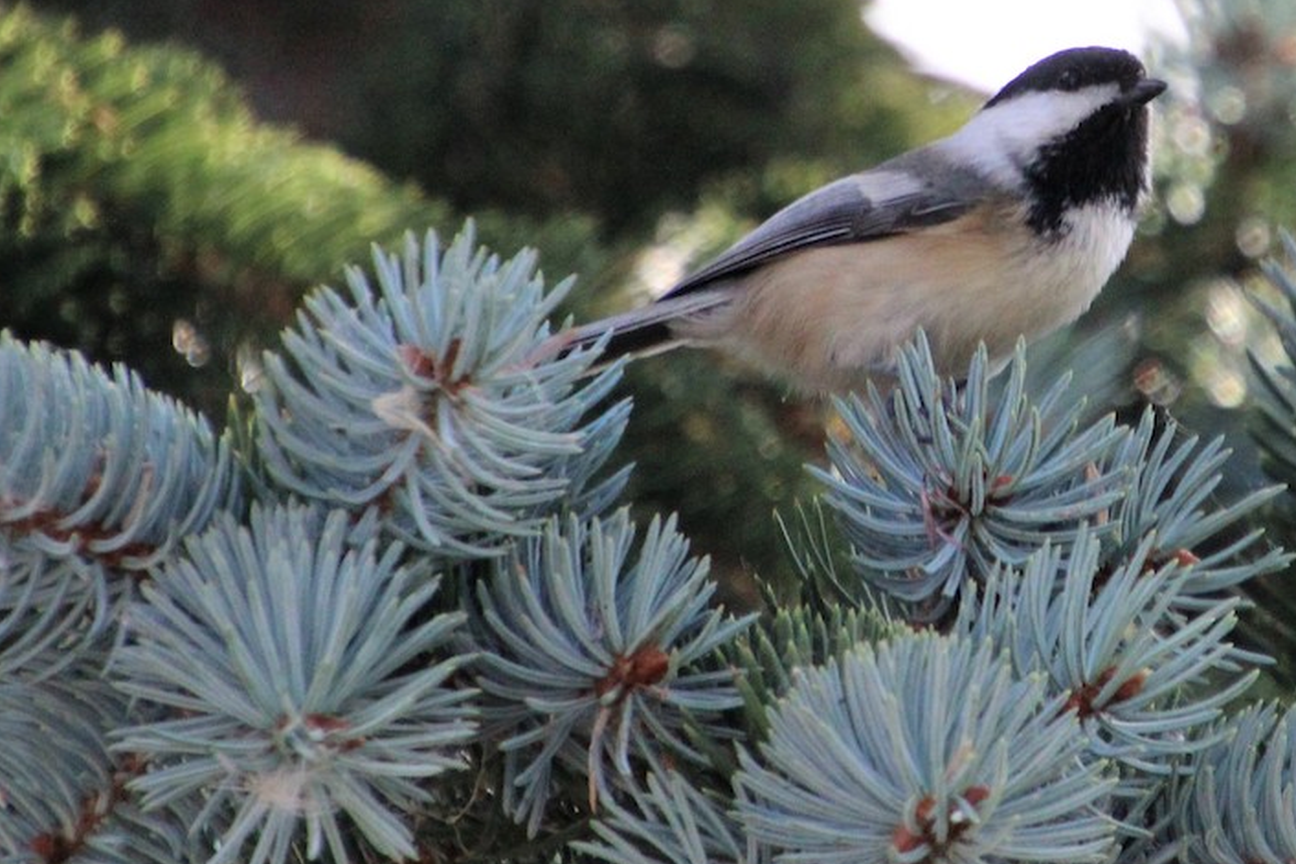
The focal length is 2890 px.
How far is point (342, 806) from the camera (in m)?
0.35
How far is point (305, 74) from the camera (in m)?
0.62
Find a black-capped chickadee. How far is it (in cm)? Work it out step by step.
Location: (931, 241)
Endpoints: (606, 351), (1166, 87)
Size in pixels = sqrt((1166 - 606)^2 + (351 - 87)^2) = 619 px
Actual size ≈ 12.2 cm
Depth = focal length * actual size / size in pixels = 2890 * 12.2 / 619 = 57.0 cm
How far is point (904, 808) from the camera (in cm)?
34.6
